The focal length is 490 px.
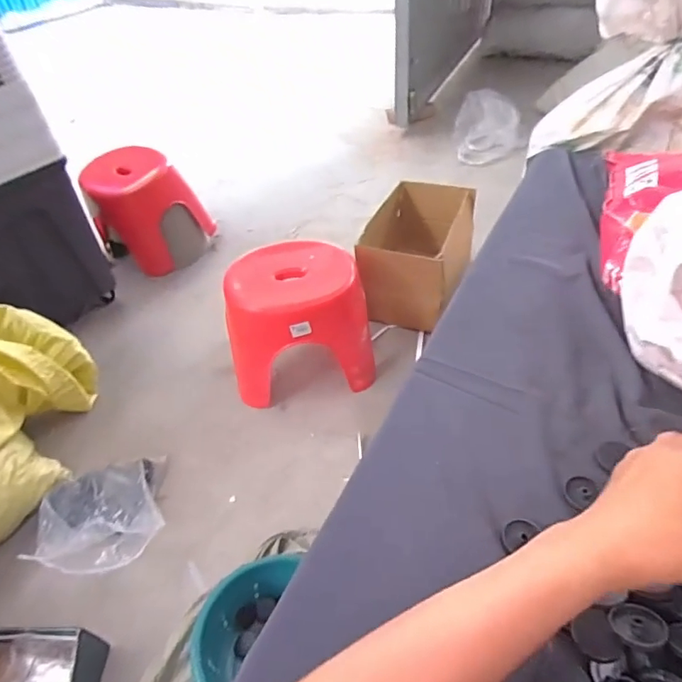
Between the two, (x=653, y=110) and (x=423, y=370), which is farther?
(x=653, y=110)

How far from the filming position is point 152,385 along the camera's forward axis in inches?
55.29

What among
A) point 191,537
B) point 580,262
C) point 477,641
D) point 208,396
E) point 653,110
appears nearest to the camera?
point 477,641

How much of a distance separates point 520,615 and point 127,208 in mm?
1485

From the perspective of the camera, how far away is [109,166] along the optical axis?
1510 mm

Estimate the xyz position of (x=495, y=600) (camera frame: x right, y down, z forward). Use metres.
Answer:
(0.087, 0.146, 0.272)

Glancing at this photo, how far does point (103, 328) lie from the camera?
4.808 feet

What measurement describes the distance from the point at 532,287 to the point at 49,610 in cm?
105.4

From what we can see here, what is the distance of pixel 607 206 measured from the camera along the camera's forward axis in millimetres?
610

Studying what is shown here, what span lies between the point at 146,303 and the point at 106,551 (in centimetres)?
85.0

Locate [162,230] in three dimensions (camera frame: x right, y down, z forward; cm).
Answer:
(-56.3, -34.8, 153.4)

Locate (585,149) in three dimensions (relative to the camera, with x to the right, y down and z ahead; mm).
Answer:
(439, -343, 869)

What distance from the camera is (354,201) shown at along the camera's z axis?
1.822 meters

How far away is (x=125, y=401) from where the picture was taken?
134.6cm

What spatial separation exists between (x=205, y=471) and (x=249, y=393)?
0.625 ft

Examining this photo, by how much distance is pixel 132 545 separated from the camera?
0.899m

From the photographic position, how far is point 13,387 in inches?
40.28

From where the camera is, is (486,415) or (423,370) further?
(423,370)

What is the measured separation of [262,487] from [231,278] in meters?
0.450

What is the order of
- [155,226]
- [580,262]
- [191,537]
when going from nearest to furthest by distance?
1. [580,262]
2. [191,537]
3. [155,226]

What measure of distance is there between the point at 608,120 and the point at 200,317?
117.6cm

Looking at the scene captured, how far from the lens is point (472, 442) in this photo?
45.9cm

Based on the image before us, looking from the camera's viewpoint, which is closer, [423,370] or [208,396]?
[423,370]
